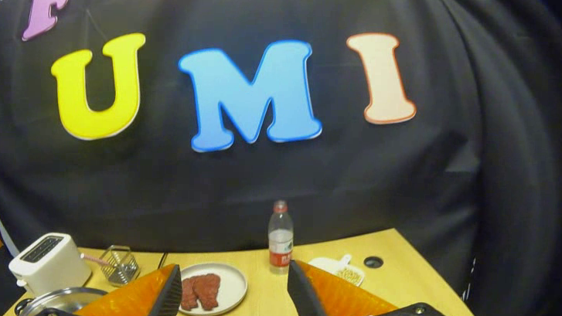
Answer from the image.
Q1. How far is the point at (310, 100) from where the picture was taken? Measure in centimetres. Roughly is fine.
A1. Close to 64 centimetres.

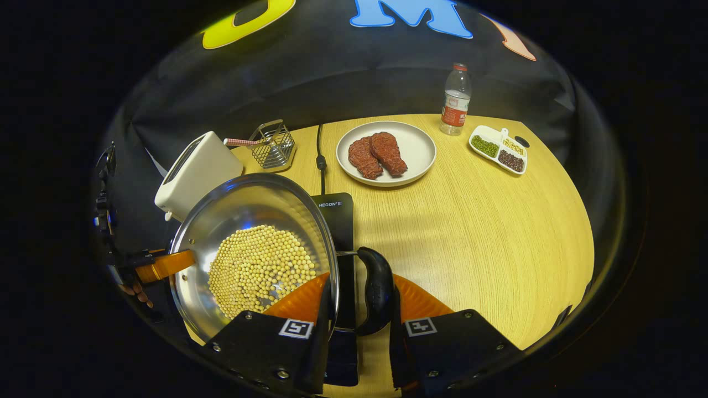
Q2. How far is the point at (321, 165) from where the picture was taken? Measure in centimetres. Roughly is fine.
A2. Close to 34 centimetres.

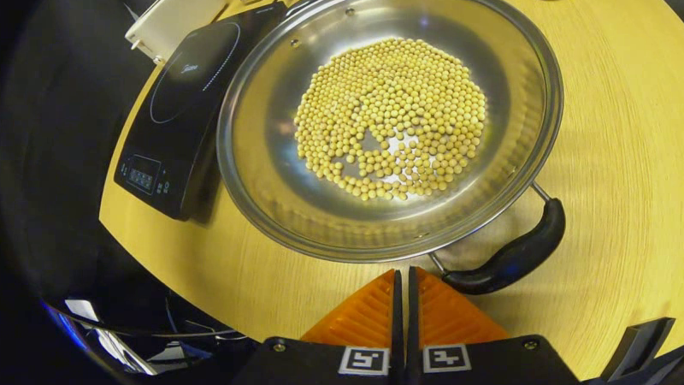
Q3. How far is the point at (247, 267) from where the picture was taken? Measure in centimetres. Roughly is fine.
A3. Close to 27 centimetres.

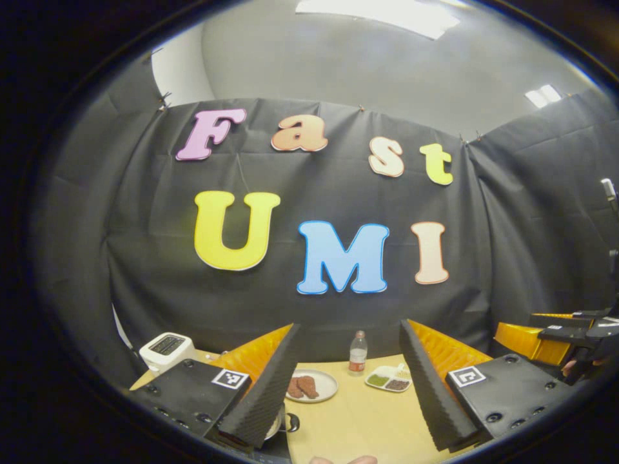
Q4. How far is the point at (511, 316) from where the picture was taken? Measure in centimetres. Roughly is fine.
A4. Close to 53 centimetres.

